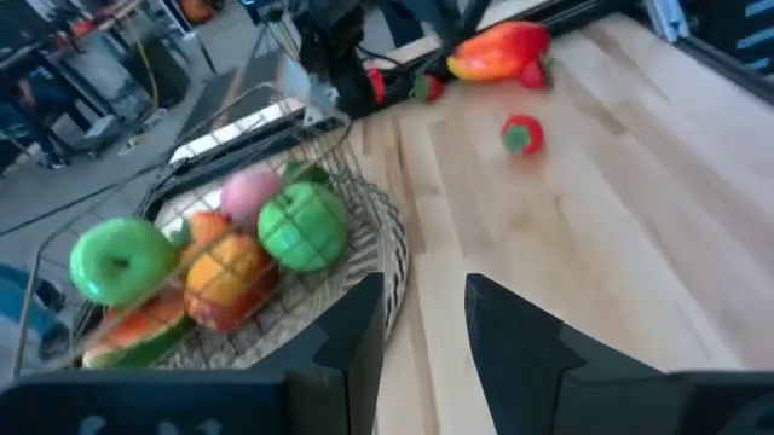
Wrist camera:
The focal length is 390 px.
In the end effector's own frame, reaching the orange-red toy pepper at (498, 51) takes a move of twelve centimetres right, nine centimetres up and forty centimetres forward.
